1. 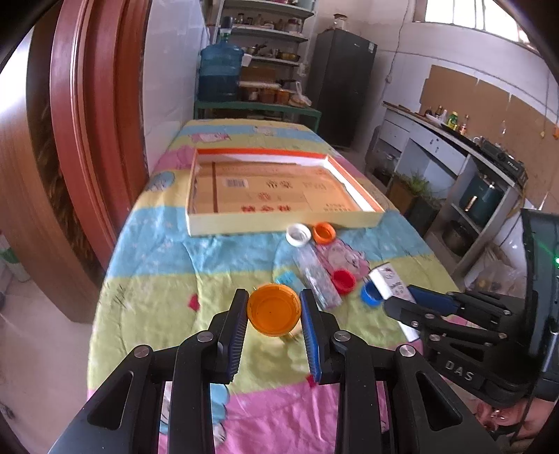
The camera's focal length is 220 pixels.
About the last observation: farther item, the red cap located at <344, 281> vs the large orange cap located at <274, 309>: red cap
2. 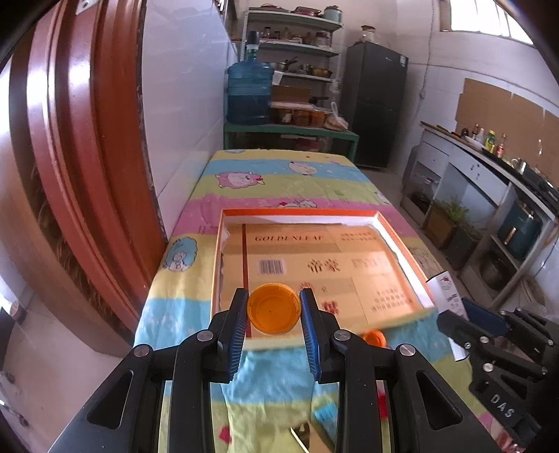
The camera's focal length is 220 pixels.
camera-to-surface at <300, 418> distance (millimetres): 156
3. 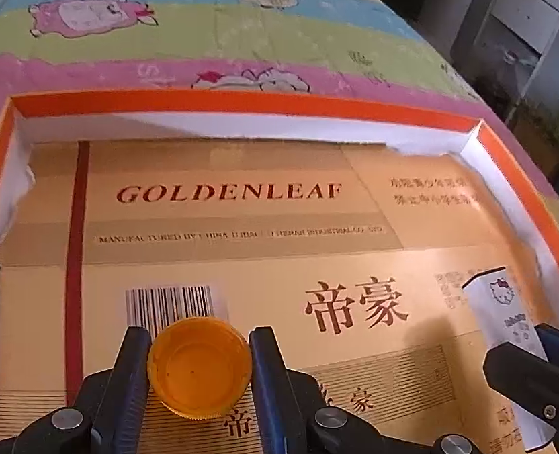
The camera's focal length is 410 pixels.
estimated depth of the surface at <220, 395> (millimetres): 111
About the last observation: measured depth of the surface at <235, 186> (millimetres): 204
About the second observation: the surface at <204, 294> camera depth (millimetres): 262
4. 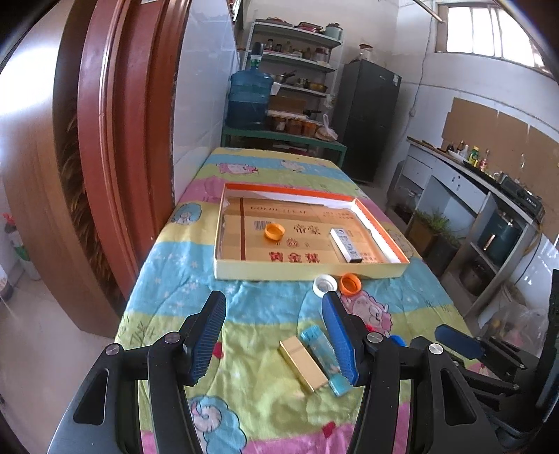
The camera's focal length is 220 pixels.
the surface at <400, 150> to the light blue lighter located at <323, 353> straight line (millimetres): 2658
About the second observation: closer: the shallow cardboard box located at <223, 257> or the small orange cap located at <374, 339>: small orange cap
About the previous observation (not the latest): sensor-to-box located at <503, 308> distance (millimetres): 154
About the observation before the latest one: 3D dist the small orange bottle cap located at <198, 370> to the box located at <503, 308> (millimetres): 125
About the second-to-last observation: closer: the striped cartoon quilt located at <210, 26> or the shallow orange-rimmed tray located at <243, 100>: shallow orange-rimmed tray
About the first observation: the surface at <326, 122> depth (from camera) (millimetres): 2159
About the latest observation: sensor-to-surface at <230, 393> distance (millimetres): 155
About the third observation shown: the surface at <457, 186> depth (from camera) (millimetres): 258
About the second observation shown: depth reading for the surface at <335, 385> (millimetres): 184
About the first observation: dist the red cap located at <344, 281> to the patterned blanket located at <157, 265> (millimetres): 219
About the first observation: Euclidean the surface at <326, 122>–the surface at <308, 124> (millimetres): 199
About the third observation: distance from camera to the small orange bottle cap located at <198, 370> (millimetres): 113
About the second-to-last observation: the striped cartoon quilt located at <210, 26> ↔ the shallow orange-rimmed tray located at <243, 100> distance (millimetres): 168
